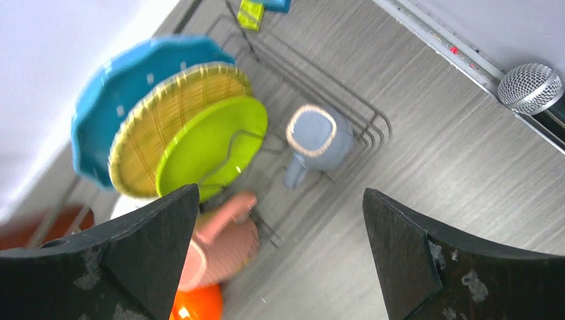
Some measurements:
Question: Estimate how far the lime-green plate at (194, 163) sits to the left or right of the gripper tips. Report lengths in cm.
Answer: left 9.1 cm

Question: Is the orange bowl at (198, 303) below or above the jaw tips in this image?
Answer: below

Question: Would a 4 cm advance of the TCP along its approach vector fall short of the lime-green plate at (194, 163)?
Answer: yes

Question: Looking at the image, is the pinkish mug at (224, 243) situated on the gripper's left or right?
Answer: left

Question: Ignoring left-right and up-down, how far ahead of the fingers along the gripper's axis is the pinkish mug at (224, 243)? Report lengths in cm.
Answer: approx. 4.2 cm

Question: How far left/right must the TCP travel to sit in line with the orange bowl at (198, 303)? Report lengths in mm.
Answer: left 100 mm

